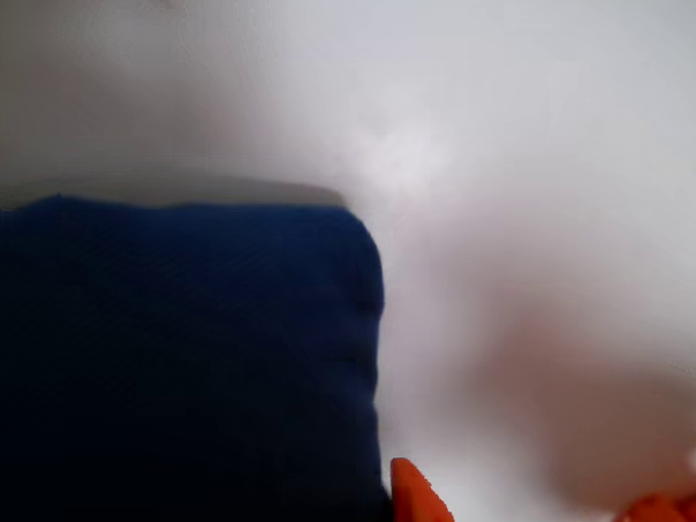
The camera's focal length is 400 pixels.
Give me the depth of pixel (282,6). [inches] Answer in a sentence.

The camera sees pixel (282,6) at a depth of 3.6 inches.

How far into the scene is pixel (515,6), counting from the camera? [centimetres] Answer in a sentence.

Looking through the camera, pixel (515,6) is about 9.9 centimetres away.

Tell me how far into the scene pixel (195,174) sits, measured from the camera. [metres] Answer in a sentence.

From the viewpoint of this photo, pixel (195,174) is 0.104 metres away.

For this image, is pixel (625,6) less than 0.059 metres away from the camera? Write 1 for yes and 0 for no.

0

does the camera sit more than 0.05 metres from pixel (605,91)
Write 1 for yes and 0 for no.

1

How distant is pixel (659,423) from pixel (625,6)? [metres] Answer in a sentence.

A string stretched from pixel (625,6) to pixel (659,423) would measure 0.154 metres.

